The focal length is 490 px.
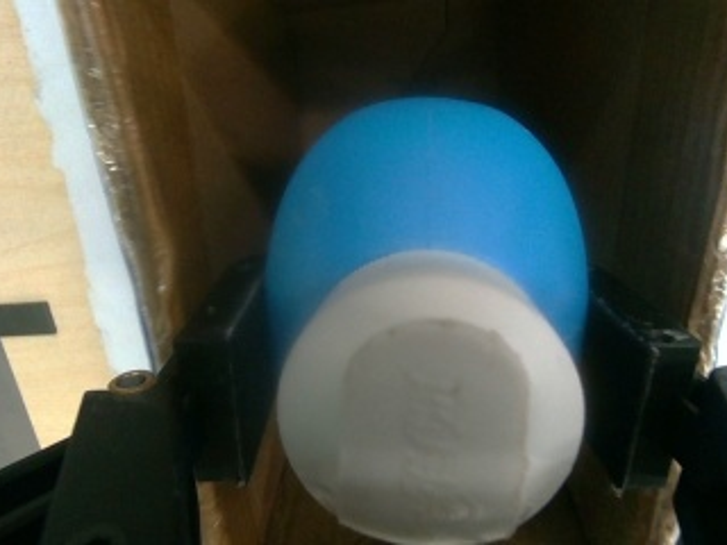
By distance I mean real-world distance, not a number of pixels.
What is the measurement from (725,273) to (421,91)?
0.556 feet

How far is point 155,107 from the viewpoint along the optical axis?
86 mm

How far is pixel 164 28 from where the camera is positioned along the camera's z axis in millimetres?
90

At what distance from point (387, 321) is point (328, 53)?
18.8cm

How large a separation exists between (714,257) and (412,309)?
0.169 ft

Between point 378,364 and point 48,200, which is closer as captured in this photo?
point 378,364

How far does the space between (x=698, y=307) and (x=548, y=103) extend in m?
0.103

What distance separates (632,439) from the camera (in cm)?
7.4

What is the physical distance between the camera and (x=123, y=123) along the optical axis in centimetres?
7.7

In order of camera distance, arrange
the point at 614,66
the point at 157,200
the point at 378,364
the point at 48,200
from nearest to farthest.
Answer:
the point at 378,364, the point at 157,200, the point at 614,66, the point at 48,200

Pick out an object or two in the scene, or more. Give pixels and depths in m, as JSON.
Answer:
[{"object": "box", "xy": [632, 126], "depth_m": 0.100}]

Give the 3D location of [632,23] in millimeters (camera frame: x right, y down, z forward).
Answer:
(56, -51, 101)

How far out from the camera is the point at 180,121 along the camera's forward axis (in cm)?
9.6

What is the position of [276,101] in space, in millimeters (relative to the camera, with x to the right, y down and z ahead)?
(-32, -63, 181)

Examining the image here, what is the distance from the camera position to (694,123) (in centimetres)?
8.1

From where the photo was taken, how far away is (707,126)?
77 millimetres

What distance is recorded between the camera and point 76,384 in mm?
303

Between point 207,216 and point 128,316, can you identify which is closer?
point 207,216
